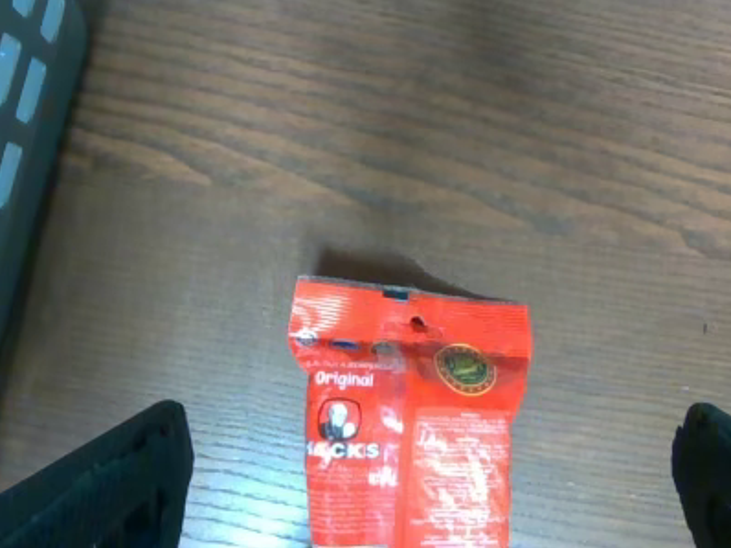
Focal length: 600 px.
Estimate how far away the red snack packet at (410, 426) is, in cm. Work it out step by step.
Actual span ≈ 8.6 cm
Endpoints: (306, 415), (509, 438)
Span in the image = √((509 − 306)² + (438 − 415)²) = 204 px
Depth = focal length × actual span / span in the image = 600 × 8.6 / 204 = 25.3 cm
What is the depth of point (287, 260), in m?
0.291
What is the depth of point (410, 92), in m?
0.309
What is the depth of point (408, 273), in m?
0.295
